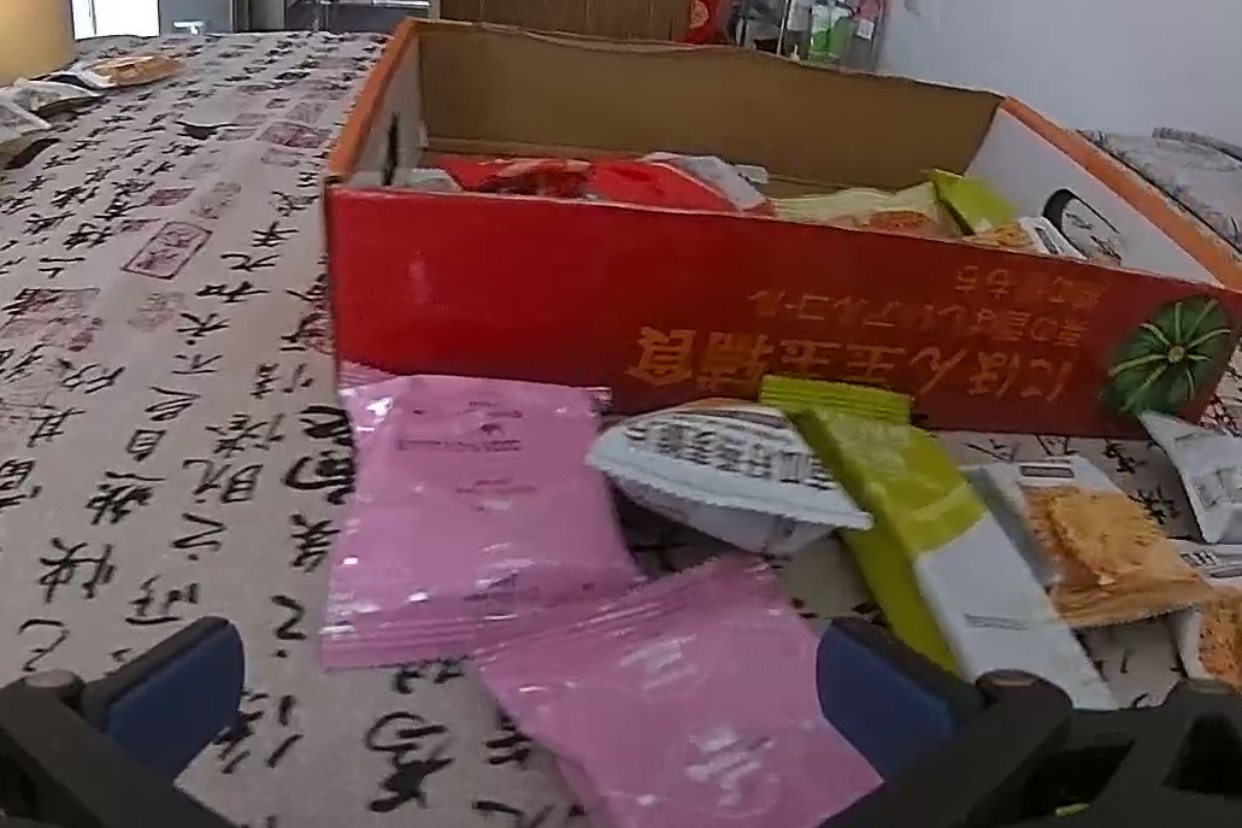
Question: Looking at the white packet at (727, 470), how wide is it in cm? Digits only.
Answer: 3.2

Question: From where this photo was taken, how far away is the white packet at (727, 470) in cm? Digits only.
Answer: 19.2

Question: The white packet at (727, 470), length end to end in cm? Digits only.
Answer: 5.9

